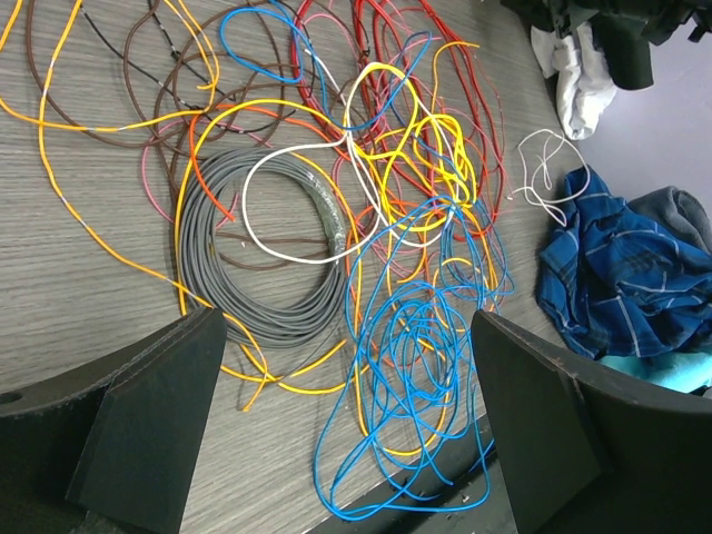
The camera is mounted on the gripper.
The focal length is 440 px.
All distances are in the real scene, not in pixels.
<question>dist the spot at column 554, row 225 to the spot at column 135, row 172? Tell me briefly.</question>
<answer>Straight line: 49.0 centimetres.</answer>
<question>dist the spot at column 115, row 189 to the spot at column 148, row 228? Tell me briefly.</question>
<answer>Straight line: 2.4 centimetres.</answer>
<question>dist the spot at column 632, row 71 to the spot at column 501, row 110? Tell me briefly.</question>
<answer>Straight line: 18.8 centimetres.</answer>
